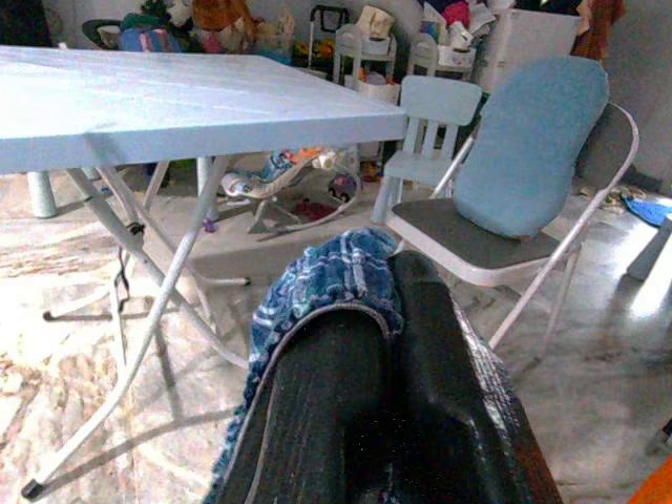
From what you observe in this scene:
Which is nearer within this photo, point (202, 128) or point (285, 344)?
point (285, 344)

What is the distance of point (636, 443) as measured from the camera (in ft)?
3.314

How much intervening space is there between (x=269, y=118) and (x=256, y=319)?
535mm

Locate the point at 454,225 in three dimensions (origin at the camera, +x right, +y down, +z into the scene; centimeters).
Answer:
(29.4, -5.6, 105.4)

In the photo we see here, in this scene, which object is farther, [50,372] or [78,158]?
[50,372]

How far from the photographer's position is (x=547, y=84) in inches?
39.80

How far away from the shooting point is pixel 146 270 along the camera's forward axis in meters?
0.796

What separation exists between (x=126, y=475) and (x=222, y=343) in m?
0.305

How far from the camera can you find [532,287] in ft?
3.124

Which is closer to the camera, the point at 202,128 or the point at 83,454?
the point at 202,128

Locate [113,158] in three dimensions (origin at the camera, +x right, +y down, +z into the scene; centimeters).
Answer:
(-25.5, -10.3, 48.7)

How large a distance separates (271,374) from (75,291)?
142.5 centimetres

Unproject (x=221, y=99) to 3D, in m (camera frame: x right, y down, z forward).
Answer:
(-0.181, -0.235, 0.669)

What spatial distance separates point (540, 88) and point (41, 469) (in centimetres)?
133.4

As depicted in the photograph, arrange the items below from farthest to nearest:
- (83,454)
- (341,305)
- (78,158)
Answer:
(83,454), (78,158), (341,305)

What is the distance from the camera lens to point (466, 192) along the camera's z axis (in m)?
1.091

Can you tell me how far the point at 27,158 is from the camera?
44.7 centimetres

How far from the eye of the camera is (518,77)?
3.492ft

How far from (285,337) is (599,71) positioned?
1.152 meters

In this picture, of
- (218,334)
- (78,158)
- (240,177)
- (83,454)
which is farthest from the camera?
(240,177)

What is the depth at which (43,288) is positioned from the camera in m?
1.261

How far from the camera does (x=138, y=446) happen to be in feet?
2.902

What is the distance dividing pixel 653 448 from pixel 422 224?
758 millimetres
